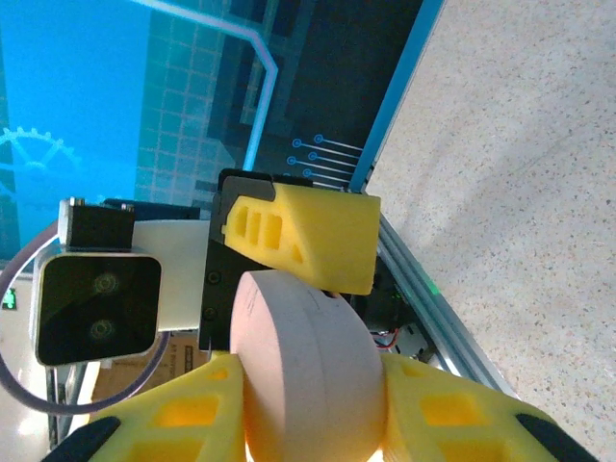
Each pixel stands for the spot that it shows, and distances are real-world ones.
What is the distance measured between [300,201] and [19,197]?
76.2 centimetres

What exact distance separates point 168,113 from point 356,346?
0.66m

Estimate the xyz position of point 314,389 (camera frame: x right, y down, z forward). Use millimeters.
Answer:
(1, 30, 74)

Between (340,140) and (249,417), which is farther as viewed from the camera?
(340,140)

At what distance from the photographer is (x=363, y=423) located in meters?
0.08

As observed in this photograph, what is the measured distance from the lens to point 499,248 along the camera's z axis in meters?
0.41

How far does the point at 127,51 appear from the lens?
57.9 centimetres

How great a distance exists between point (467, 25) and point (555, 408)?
47.2cm

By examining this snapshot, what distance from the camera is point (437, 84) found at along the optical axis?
1.800 feet

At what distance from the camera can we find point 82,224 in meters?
0.14

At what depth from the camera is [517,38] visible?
1.389ft

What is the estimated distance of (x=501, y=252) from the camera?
1.325 ft

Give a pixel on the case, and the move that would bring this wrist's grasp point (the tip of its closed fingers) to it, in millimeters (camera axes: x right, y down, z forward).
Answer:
(308, 376), offset (-2, -6, -18)

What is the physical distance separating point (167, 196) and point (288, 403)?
0.72 meters

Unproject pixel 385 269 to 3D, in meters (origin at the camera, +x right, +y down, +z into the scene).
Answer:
(0.121, 0.056, 0.602)

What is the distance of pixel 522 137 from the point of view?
400 mm

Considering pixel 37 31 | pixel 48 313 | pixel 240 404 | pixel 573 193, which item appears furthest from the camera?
pixel 37 31

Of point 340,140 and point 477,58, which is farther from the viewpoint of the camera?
point 340,140
